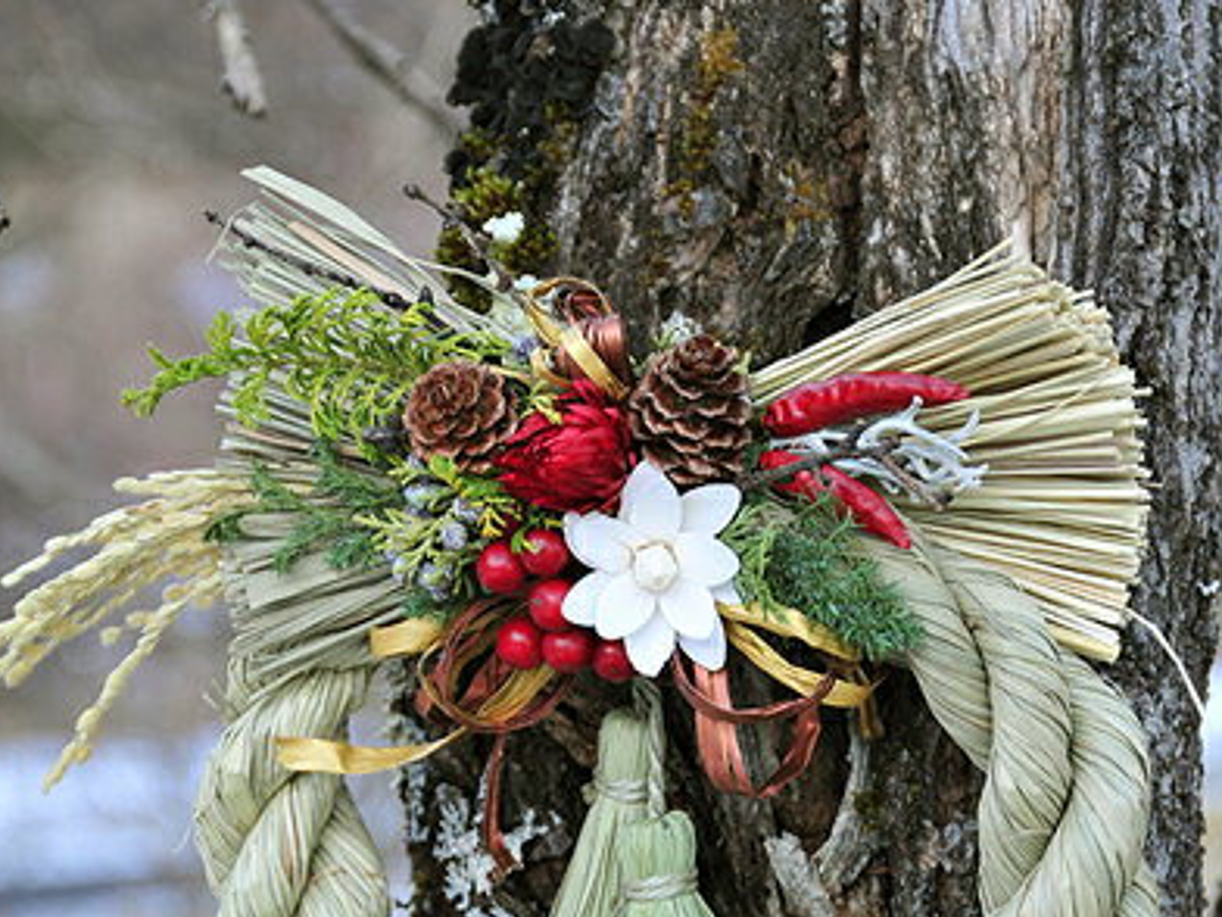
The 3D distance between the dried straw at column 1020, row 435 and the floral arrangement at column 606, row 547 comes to 11.6 cm.
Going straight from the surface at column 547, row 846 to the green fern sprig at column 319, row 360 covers 15.7 cm.
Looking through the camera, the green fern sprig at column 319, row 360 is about 72.6 cm away.
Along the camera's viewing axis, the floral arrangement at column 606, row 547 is 72.0 cm out.
